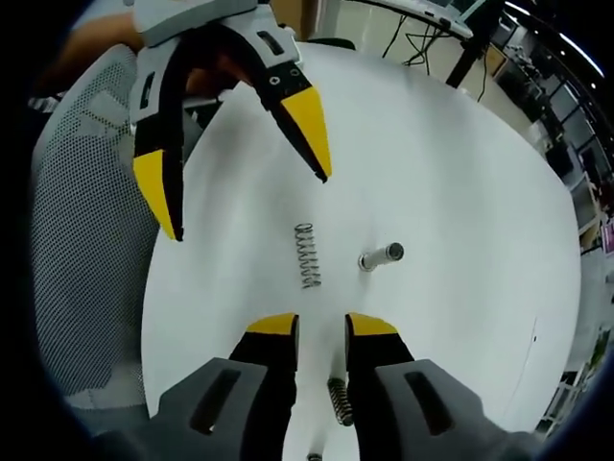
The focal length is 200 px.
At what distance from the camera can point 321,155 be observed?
0.096 m

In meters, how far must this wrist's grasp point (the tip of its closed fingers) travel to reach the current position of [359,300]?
0.048

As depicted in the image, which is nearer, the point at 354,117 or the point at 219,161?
the point at 219,161

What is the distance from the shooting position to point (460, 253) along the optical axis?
179 millimetres

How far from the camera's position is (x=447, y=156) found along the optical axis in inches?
8.48

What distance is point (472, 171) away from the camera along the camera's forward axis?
0.214m

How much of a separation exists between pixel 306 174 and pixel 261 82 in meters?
0.109

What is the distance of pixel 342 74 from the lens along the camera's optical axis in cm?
24.6

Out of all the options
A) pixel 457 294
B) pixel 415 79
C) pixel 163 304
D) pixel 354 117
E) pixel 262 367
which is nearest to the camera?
pixel 262 367

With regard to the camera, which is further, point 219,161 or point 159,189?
point 219,161

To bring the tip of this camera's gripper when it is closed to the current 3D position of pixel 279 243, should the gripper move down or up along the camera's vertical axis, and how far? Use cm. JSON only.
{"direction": "up", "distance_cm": 5.0}

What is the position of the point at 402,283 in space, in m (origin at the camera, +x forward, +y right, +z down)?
(0.167, 0.079, 0.049)

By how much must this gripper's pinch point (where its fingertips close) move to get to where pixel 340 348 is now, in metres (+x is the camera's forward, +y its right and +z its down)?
(0.022, 0.017, 0.037)

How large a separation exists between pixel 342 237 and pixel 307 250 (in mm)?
33

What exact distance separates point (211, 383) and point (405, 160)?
0.245 metres

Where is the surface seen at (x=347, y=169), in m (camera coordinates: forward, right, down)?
(0.195, 0.033, -0.059)

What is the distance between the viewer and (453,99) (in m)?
0.264

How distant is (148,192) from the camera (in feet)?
0.244

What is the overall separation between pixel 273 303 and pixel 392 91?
32.2 centimetres

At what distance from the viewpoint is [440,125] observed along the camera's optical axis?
23.3cm

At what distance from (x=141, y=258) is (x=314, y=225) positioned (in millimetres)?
207

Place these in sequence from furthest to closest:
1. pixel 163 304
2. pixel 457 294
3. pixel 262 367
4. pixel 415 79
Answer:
1. pixel 415 79
2. pixel 457 294
3. pixel 163 304
4. pixel 262 367

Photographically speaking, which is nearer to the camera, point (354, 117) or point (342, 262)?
point (342, 262)

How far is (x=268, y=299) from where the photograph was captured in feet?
0.511

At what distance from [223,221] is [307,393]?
0.171 m

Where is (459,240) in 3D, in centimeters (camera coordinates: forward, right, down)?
(18.3, 15.9, 1.3)

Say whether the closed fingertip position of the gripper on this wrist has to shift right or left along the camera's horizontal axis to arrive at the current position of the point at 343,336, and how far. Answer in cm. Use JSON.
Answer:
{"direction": "right", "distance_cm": 2.0}
